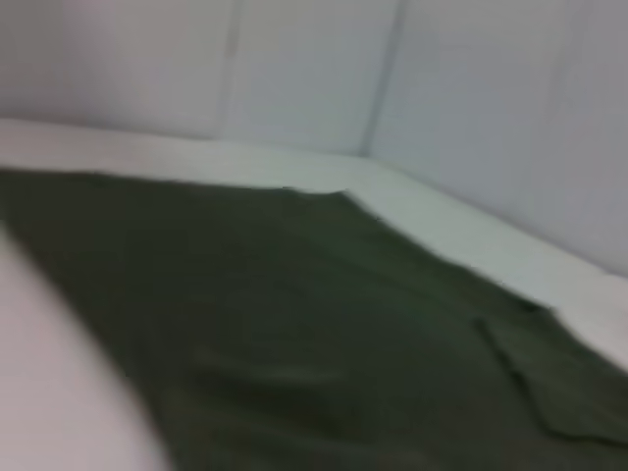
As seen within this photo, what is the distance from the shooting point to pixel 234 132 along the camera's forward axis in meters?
1.091

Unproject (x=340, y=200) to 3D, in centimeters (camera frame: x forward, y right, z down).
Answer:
(89.1, 5.0, -5.8)

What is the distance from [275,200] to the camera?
805mm

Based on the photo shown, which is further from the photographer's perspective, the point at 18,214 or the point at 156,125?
the point at 156,125

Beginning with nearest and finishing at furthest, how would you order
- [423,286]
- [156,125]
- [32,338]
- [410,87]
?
[32,338] < [423,286] < [156,125] < [410,87]

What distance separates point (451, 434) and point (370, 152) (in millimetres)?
965

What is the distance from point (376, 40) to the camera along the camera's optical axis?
1196 mm

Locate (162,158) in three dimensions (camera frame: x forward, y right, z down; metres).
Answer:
(0.861, -0.209, -0.116)

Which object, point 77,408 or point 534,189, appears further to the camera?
point 534,189

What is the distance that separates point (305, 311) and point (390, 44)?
0.862 meters

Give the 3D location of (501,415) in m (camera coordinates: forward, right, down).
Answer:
(0.431, 0.139, 0.126)

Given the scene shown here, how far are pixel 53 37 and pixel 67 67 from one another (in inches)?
1.75

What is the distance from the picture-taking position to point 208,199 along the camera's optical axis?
733 mm

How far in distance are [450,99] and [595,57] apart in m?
0.270

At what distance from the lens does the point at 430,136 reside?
3.887 feet

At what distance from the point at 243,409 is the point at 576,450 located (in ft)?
0.760

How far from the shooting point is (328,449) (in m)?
0.343

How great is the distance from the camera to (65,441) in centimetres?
30.2

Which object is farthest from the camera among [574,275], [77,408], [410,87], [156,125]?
[410,87]

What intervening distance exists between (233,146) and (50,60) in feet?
1.048

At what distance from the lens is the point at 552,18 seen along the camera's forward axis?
987 mm

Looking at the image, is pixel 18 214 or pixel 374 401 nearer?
pixel 374 401

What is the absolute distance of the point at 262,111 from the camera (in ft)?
3.639
